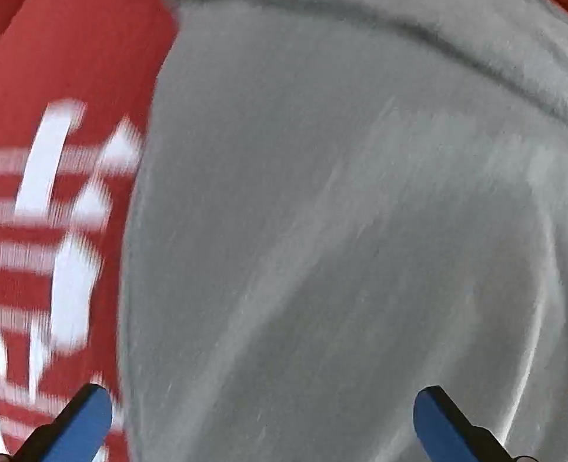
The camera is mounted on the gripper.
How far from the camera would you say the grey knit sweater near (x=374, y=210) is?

About 150 mm.

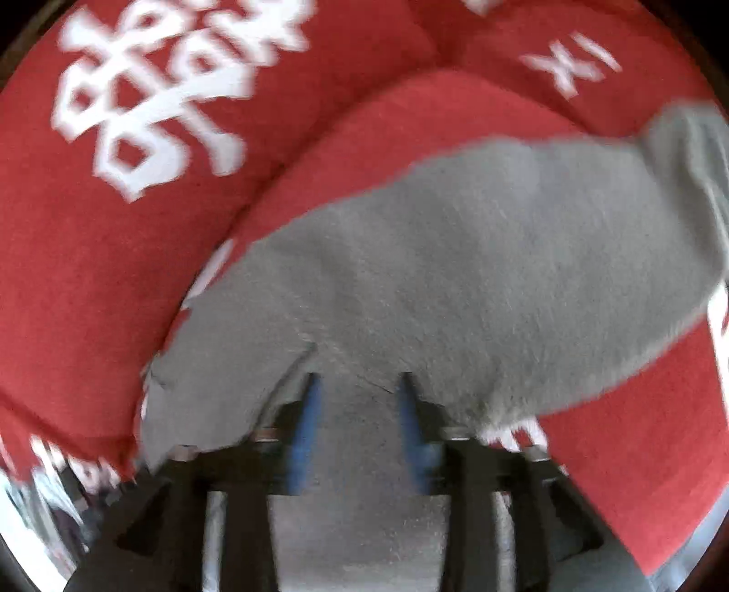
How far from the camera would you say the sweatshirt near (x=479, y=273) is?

About 136 mm.

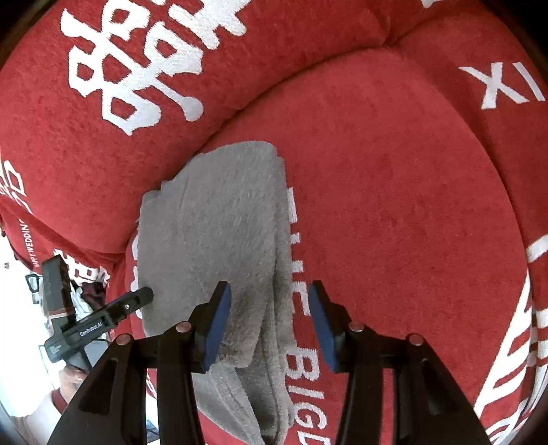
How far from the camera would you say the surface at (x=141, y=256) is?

About 245 mm.

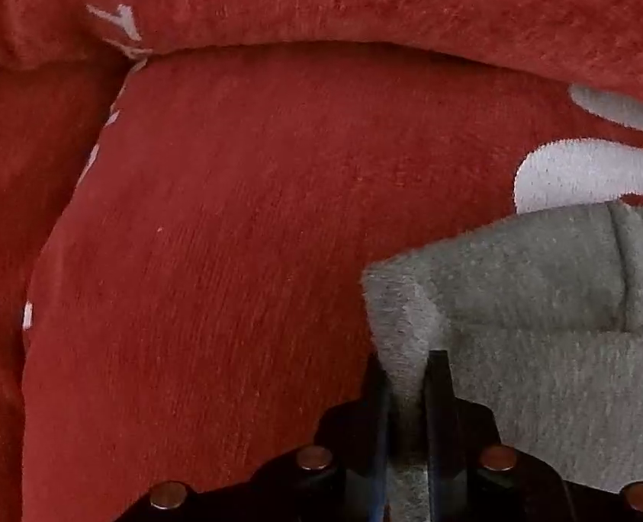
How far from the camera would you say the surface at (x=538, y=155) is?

About 184 mm.

